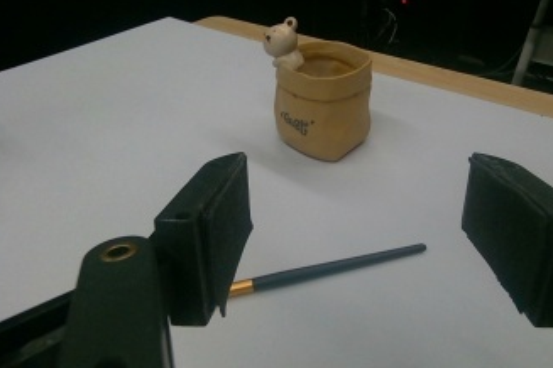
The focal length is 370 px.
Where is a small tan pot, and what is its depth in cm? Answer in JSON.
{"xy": [322, 100], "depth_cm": 27.2}
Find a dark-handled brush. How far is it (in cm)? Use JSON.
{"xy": [340, 267], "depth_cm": 22.4}
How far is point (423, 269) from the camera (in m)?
0.225
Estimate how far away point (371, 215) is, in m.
0.263
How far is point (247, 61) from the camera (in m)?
0.485
